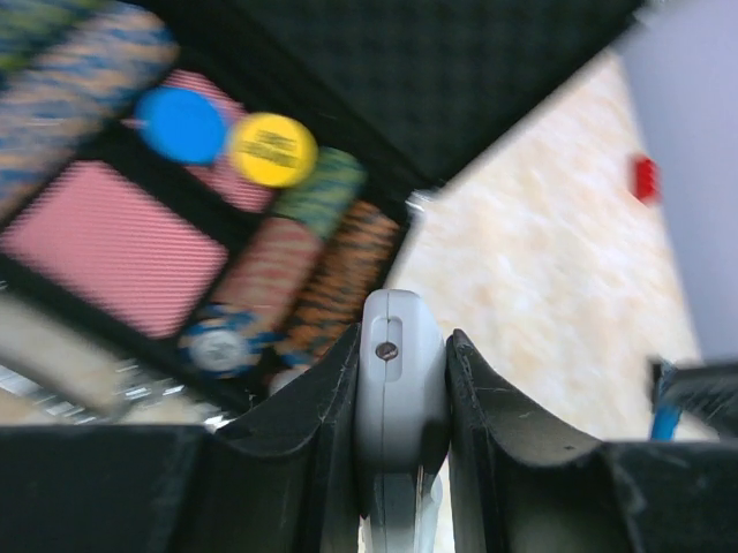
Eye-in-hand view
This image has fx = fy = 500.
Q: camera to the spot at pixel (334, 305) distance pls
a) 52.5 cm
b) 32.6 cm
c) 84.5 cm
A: b
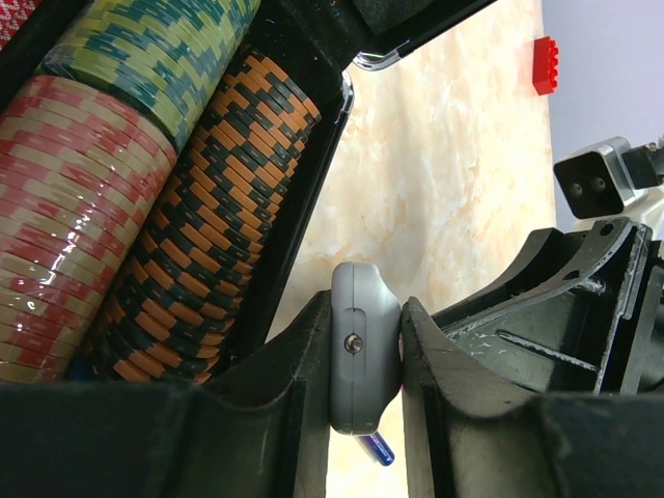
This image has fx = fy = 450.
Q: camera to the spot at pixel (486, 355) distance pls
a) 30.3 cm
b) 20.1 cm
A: b
